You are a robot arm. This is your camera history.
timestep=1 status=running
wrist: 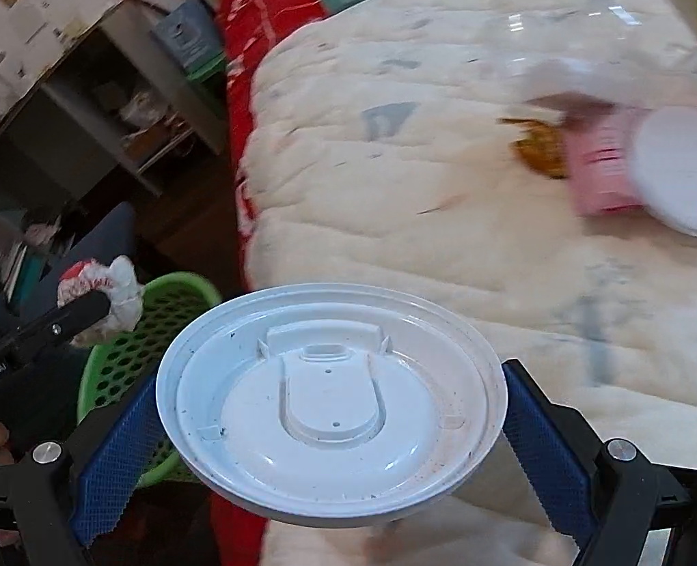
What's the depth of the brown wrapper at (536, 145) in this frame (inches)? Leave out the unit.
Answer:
8.3
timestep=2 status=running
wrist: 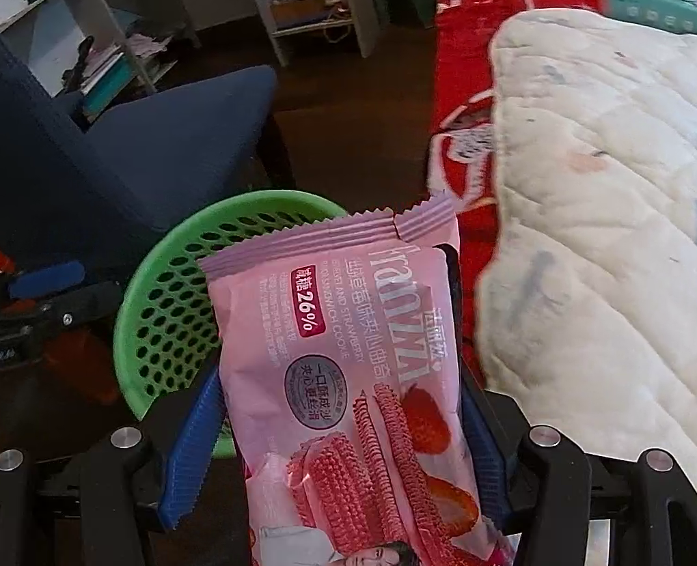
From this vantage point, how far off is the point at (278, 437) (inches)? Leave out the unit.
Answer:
3.7
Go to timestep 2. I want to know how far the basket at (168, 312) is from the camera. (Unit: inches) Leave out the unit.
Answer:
17.4
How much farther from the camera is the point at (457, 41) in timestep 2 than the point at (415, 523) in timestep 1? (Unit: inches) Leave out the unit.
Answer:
14.6
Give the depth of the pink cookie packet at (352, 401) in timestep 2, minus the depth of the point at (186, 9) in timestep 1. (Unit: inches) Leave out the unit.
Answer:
-50.8
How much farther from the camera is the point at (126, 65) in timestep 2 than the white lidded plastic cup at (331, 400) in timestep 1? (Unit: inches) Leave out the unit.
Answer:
57.4
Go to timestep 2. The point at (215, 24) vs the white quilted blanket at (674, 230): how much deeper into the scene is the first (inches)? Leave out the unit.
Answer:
65.6
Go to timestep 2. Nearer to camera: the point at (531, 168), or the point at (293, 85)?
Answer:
point at (531, 168)
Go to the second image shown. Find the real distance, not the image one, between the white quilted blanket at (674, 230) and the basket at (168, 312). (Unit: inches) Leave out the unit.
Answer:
18.5
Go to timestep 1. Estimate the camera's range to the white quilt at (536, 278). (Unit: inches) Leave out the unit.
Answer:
7.2
